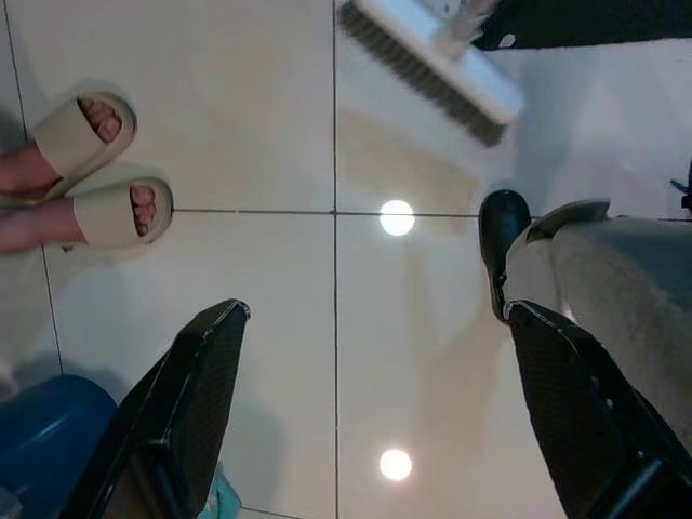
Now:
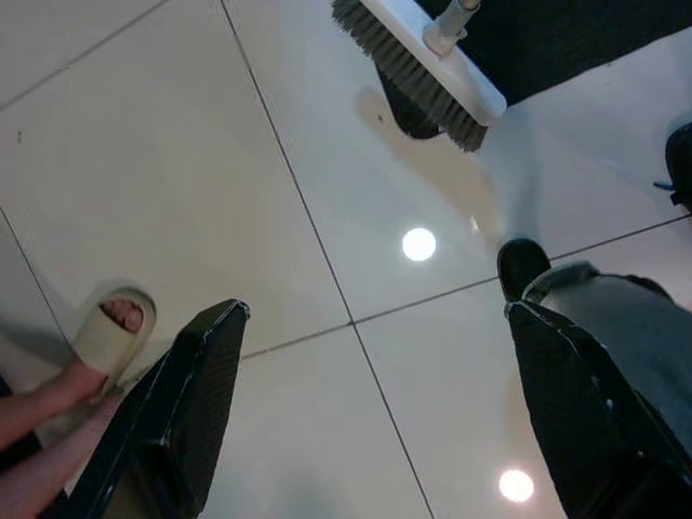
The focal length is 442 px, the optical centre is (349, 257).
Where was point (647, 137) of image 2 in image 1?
[688, 131]
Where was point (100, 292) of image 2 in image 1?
[82, 87]
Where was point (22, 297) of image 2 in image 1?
out of view
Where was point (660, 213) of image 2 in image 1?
[666, 210]
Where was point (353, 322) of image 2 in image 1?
[335, 212]
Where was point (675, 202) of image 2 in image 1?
[683, 205]
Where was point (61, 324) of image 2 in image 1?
[25, 110]
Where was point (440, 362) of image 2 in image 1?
[403, 282]
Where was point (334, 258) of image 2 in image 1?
[341, 142]
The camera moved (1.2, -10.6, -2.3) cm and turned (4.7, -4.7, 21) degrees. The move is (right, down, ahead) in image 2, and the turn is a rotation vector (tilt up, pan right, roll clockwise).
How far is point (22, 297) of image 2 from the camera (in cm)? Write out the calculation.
Match in image 1: out of view, so can't triangulate
Depth ≈ 79.1 cm
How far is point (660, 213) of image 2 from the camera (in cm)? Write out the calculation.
Match in image 1: (666, 210)
Lens distortion: small
With the camera's turn undone = (666, 210) rotated by (-4.7, 4.7, -21) degrees = (684, 122)
Shift in y = 122 − 213 = -91 px
Pixels from centre = 122 − 257 = -135 px
Depth = (focal length × move down − pixels from centre × move ahead) / shift = (442 × (-10.6) − (-135) × (-2.3)) / (-91) = (-4685.2 − 310.5) / (-91) = -4995.7 / (-91) = 54.9 cm
